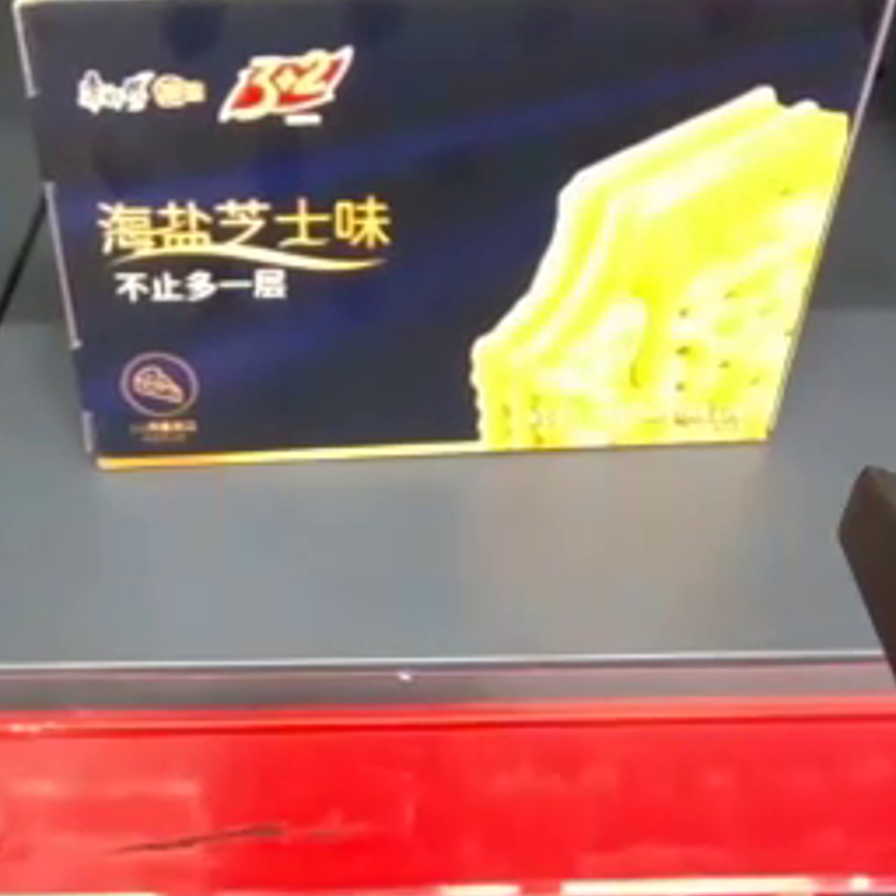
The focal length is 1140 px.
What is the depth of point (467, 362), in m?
0.268
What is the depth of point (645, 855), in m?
0.229
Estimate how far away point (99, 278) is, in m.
0.252
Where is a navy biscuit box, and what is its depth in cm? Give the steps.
Position in the image: (439, 204)
Edge pixels: (51, 212), (841, 181)
Apparent size = sqrt((841 - 51)^2 + (212 - 181)^2) = 791 px
Physical size ≈ 16.7 cm
Depth = focal length * physical size / apparent size = 1140 * 16.7 / 791 = 24.1 cm
